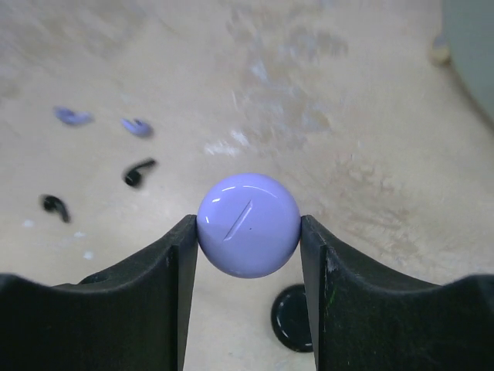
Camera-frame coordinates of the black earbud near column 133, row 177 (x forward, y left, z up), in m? [0.275, 0.108, 0.011]
